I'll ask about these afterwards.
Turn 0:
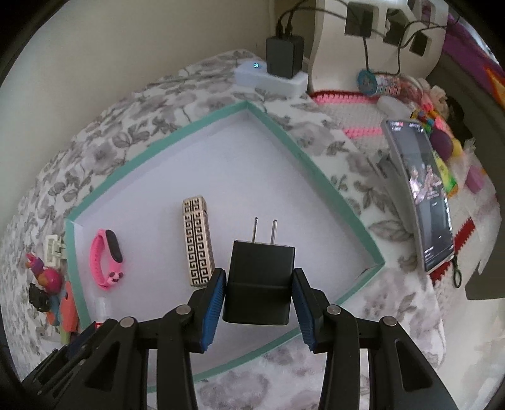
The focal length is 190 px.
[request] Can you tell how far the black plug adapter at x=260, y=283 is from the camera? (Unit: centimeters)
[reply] 10.7 cm.
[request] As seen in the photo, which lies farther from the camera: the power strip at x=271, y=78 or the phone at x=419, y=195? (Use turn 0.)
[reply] The power strip.
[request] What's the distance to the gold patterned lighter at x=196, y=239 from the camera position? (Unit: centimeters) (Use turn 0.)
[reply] 16.0 cm.
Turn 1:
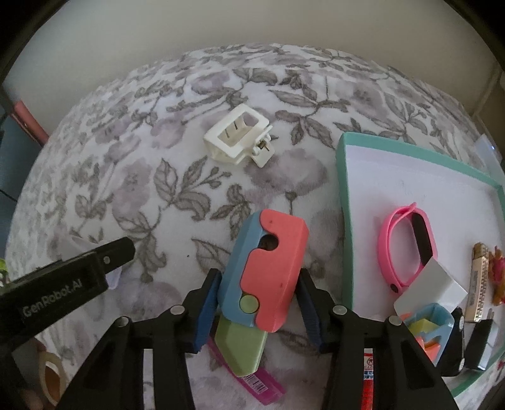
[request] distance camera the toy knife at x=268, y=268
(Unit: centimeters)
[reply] 10.4 cm.
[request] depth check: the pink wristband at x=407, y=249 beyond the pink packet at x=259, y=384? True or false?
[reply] True.
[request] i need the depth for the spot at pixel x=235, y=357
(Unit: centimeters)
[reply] 9.1 cm.
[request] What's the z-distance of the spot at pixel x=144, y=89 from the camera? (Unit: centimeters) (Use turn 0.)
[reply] 30.6 cm.
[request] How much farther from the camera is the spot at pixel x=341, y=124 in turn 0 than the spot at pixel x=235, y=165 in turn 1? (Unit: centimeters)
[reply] 7.0 cm.
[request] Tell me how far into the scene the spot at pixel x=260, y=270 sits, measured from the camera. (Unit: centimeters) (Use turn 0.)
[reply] 10.9 cm.
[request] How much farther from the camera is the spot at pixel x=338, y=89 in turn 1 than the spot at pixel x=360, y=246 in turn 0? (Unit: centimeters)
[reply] 3.2 cm.
